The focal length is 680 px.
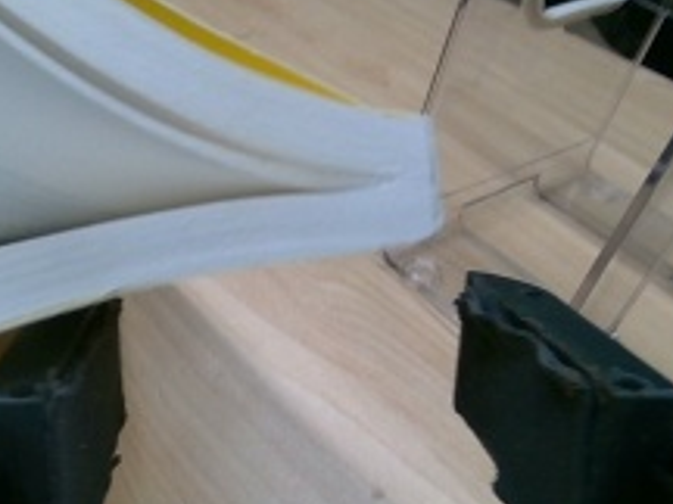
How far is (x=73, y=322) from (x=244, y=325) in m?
0.16

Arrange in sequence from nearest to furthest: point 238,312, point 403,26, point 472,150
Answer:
point 238,312, point 472,150, point 403,26

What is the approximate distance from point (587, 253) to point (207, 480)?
7.93 inches

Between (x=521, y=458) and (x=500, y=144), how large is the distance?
0.22 meters

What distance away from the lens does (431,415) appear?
0.769 feet

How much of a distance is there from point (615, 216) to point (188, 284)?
0.21m

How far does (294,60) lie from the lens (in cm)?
41.7

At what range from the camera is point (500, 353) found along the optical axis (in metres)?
0.09

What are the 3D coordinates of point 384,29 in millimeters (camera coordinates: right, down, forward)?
(31, -150, 471)

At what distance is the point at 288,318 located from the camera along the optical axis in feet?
0.84

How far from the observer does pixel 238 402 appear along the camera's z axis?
0.729 ft

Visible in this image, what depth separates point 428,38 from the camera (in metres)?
0.47

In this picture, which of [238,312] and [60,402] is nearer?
[60,402]

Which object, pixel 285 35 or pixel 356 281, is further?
pixel 285 35

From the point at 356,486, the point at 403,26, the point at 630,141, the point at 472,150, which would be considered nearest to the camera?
the point at 356,486

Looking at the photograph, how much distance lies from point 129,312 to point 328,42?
26.6cm

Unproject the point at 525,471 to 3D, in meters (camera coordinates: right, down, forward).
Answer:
(0.023, 0.027, 0.086)

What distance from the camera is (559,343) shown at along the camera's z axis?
0.08 m

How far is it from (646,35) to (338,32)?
20.2 centimetres

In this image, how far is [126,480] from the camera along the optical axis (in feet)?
0.63

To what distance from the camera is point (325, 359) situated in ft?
0.80

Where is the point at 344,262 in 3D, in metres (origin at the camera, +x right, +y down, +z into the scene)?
(0.002, 0.005, 0.286)

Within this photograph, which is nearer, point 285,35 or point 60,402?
point 60,402
